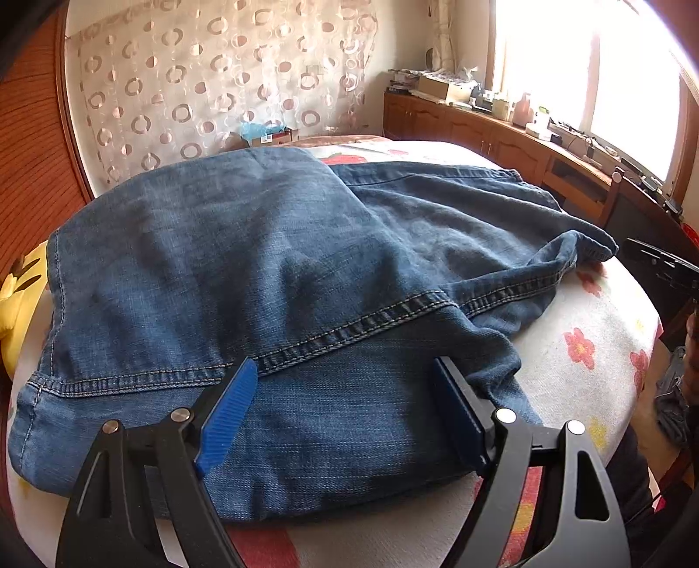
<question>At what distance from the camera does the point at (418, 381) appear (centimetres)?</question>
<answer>roughly 10.8 cm</answer>
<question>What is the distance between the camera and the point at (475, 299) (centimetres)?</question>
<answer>roughly 14.9 cm</answer>
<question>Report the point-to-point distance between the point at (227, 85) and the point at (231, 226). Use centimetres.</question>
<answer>roughly 198.3 cm</answer>
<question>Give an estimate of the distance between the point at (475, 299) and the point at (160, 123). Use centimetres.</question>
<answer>roughly 213.4 cm</answer>
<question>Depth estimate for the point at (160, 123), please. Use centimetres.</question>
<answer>roughly 128.4 cm</answer>
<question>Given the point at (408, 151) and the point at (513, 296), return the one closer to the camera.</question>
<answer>the point at (513, 296)</answer>
